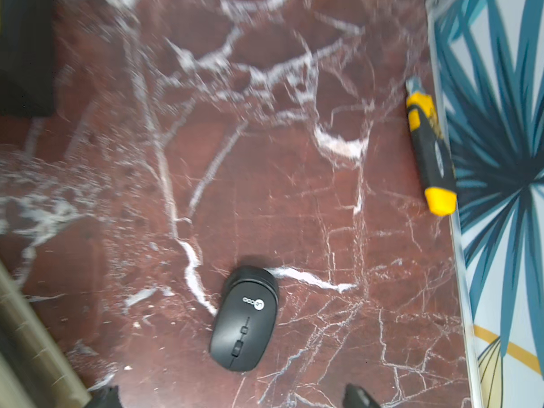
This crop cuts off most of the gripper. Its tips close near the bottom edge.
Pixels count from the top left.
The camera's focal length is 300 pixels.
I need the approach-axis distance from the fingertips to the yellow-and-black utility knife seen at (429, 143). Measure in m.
0.289

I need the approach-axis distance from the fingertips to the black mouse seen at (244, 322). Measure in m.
0.164

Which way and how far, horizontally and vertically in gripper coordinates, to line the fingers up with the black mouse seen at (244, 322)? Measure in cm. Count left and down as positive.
(-1.3, 11.9)

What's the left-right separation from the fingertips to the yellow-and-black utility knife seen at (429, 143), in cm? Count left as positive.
-22.6

